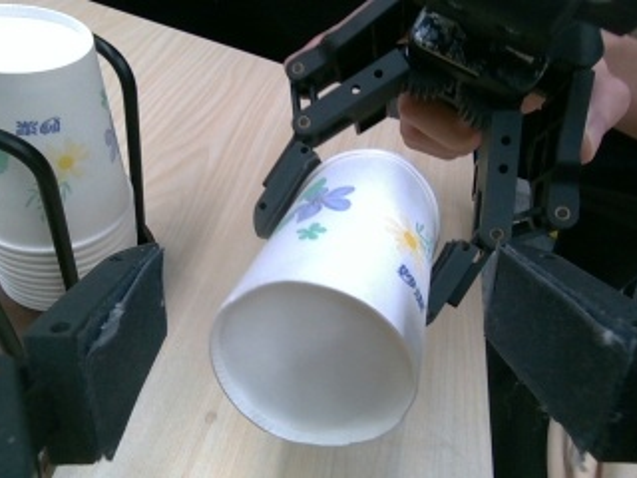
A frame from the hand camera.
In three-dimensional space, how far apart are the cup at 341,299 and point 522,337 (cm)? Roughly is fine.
4 cm
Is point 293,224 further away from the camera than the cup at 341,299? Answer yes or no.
yes
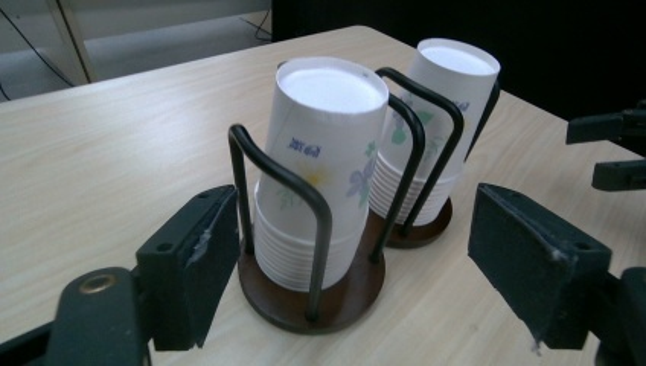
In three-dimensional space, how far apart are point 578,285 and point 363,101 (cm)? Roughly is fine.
11 cm
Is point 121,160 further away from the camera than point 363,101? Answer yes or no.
yes
